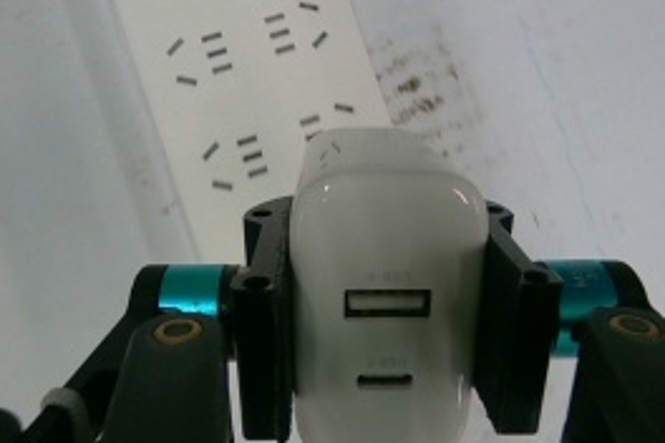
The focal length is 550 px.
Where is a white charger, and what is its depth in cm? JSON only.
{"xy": [389, 215], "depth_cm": 8.8}
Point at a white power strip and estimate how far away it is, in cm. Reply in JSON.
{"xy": [235, 11], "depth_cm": 20.8}
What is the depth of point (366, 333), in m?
0.093
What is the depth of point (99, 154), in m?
0.230
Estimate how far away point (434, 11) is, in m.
0.245
